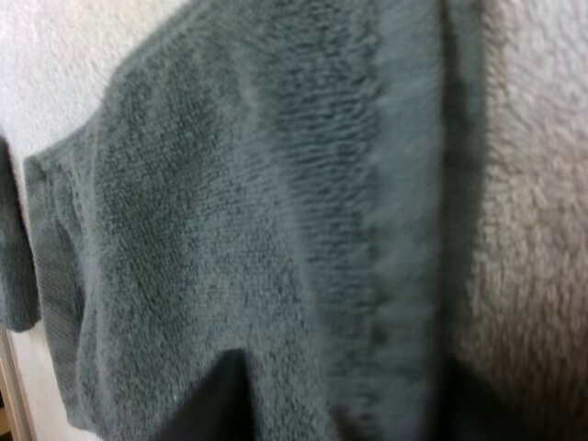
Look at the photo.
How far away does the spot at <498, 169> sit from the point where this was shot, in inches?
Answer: 4
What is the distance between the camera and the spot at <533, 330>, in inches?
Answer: 4
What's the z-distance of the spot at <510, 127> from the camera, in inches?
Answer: 3
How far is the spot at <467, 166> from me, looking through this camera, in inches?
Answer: 3
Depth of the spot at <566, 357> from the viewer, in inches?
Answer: 4
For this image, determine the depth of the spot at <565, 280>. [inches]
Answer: 3
